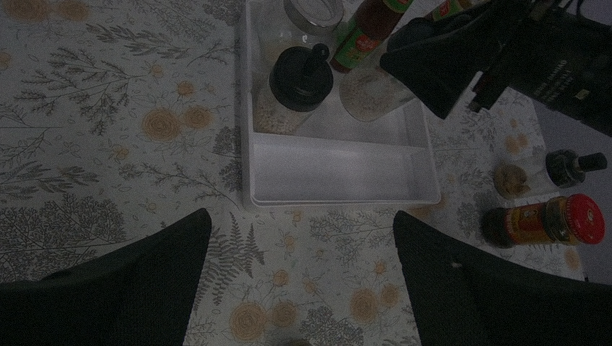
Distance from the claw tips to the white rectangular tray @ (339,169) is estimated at 28.0 cm.
